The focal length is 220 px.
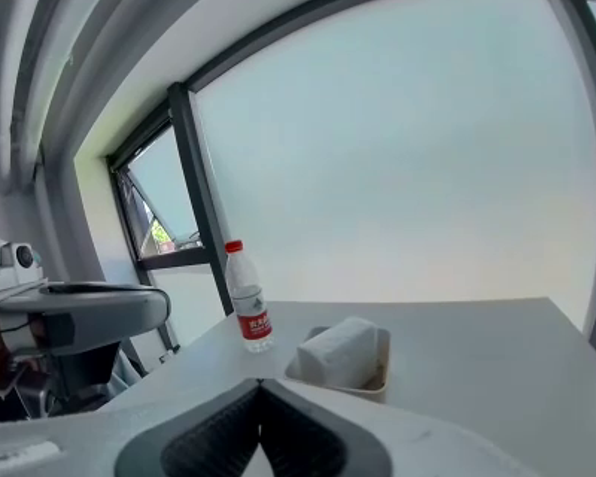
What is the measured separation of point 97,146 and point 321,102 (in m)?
1.39

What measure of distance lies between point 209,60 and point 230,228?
795 millimetres

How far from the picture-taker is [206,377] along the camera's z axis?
0.34 m

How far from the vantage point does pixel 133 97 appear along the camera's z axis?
84.3 cm

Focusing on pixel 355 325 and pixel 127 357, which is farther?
pixel 127 357

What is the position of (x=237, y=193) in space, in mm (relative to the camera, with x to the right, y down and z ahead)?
(-273, -213, 1008)

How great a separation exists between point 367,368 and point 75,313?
1.042 feet

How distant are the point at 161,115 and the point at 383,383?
141.1 centimetres

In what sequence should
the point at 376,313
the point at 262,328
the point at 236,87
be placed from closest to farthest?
the point at 262,328 → the point at 376,313 → the point at 236,87

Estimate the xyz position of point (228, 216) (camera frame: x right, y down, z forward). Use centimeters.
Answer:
(-33.2, -10.9, 105.6)

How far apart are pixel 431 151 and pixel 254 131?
0.68 metres

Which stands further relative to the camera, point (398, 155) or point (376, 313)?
point (398, 155)

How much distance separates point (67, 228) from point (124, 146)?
966 millimetres

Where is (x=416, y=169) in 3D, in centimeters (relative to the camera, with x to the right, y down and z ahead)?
(39.6, -23.4, 71.9)

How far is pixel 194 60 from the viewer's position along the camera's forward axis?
0.80m

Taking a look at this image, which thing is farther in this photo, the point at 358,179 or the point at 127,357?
the point at 127,357

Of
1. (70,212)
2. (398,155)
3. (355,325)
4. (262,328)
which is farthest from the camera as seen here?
(70,212)

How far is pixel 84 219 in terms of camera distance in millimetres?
1132

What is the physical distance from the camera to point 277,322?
514mm

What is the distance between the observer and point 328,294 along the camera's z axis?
939mm

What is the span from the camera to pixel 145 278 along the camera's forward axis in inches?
55.05

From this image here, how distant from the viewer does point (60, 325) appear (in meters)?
0.07

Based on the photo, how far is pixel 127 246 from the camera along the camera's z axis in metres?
1.35
